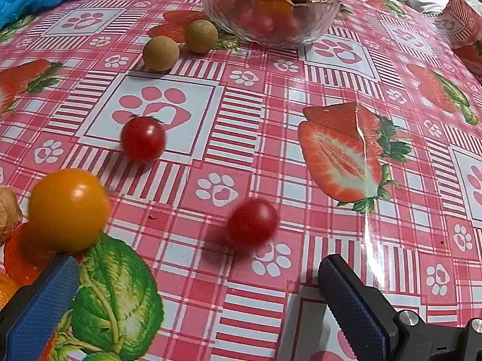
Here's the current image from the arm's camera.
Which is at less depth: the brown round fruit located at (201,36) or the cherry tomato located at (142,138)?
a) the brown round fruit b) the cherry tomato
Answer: b
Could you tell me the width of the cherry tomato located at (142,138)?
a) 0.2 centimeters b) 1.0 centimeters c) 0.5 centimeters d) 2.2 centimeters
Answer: d
